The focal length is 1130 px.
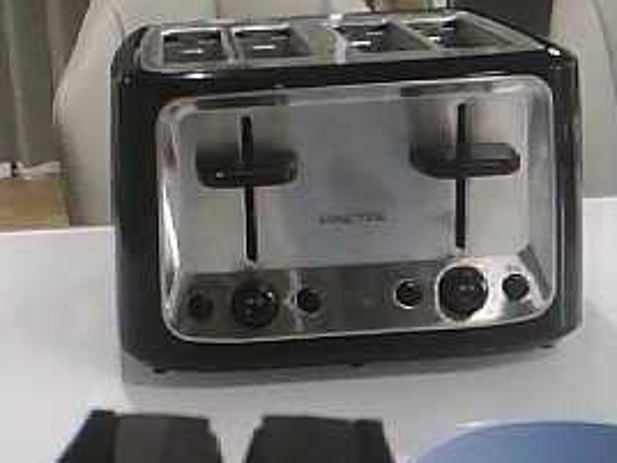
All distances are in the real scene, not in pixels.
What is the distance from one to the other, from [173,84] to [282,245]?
10.5 cm

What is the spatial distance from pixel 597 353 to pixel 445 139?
162 millimetres

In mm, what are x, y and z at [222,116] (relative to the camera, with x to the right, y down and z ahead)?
(-45, -61, 591)

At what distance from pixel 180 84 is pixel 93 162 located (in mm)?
777

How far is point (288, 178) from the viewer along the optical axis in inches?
23.01

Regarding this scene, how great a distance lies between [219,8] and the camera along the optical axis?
1.56 m

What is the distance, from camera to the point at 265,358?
623mm

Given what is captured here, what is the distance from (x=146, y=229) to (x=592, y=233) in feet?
1.32

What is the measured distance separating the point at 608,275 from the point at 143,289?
343mm

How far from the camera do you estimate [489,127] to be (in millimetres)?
610

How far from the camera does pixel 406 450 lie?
0.56 meters

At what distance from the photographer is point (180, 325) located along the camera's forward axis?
0.61m

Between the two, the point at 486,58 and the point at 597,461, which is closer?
the point at 597,461

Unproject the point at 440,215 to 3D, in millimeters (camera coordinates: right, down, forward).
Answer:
(72, -9, 621)

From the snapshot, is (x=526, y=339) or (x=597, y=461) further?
(x=526, y=339)

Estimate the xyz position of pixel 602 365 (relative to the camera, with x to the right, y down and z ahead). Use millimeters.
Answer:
(164, 75, 646)

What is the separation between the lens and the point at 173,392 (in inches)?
24.57

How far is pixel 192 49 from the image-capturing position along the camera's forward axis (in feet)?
2.30

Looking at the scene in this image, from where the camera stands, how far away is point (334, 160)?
1.984ft

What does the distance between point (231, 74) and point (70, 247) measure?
336 millimetres
